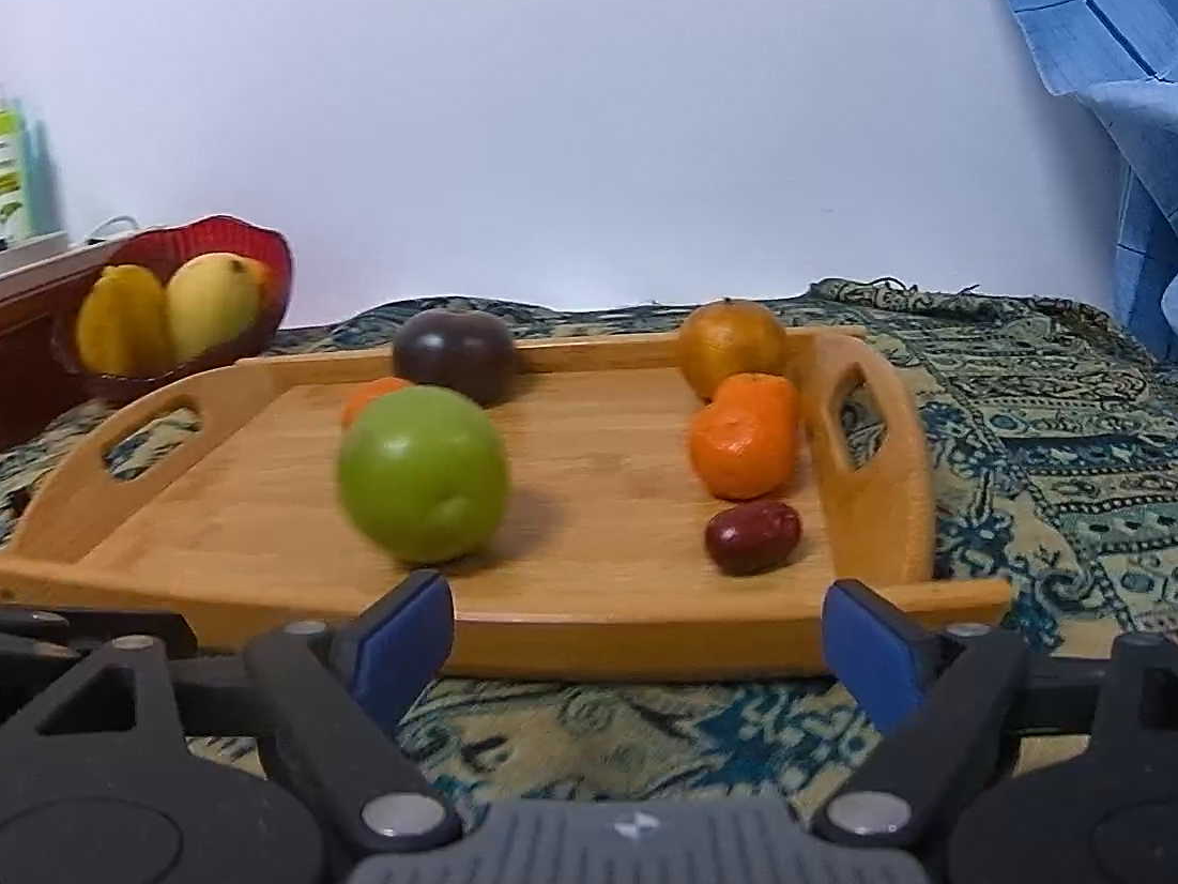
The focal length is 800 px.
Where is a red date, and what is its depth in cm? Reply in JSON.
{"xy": [747, 539], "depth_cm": 24.0}
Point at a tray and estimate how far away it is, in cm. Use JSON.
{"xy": [616, 490], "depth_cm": 30.6}
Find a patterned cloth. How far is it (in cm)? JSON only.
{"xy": [1110, 481], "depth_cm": 29.6}
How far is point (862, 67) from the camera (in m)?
0.663
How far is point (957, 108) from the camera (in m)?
0.667
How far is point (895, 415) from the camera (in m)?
0.277
